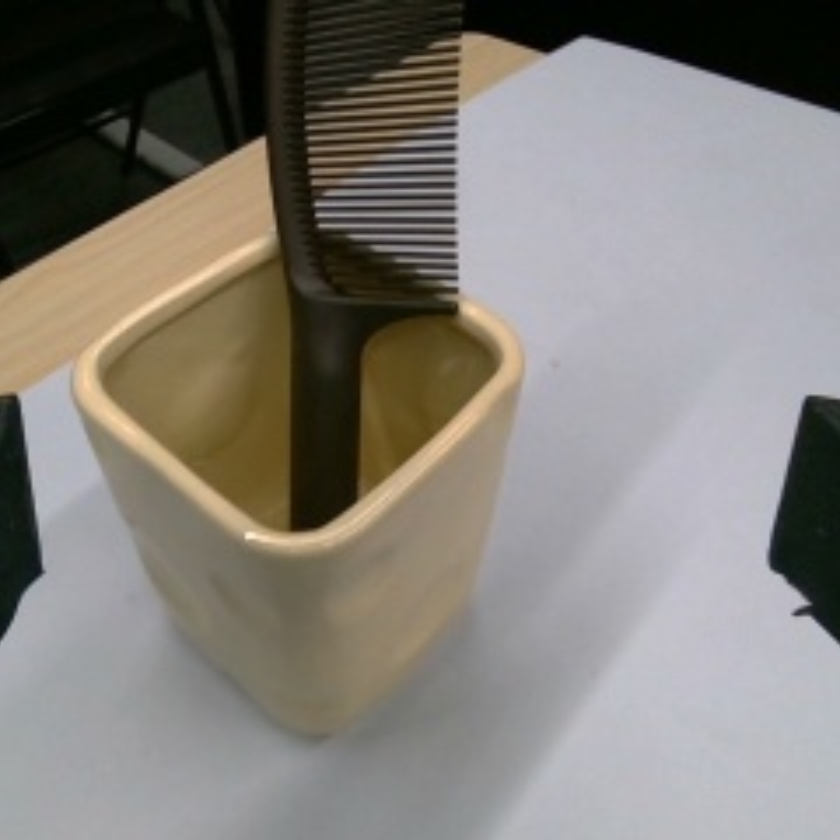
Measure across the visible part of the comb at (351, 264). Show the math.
Real size ≈ 4.2 cm
Endpoints: (285, 264), (456, 264)
Apparent size = 456 − 285 = 171 px
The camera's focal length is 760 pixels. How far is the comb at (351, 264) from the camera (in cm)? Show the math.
Depth = focal length × real size ÷ apparent size = 760 × 4.2 ÷ 171 = 18.7 cm
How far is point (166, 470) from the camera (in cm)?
15.2
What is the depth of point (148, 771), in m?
0.217
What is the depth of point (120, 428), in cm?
15.9
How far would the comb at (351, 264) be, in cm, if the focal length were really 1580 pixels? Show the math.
Depth = focal length × real size ÷ apparent size = 1580 × 4.2 ÷ 171 = 38.8 cm
